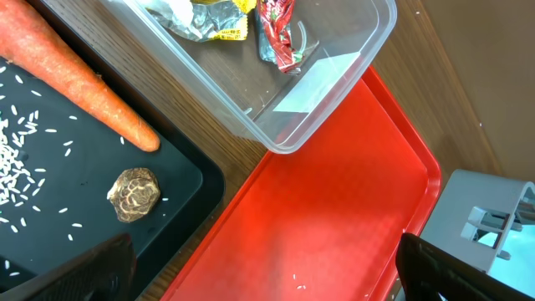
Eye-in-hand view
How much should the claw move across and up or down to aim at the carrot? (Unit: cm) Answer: 15.4 to the left, 5.5 up
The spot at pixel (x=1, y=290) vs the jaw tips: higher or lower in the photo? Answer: lower
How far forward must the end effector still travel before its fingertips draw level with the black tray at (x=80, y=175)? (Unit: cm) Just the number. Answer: 12.1
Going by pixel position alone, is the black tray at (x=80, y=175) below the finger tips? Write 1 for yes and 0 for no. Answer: 0
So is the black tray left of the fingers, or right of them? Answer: left
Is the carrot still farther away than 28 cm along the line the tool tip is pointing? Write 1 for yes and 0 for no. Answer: 0
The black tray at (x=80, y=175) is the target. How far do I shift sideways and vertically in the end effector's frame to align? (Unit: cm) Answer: 15.6 to the left, 4.4 down
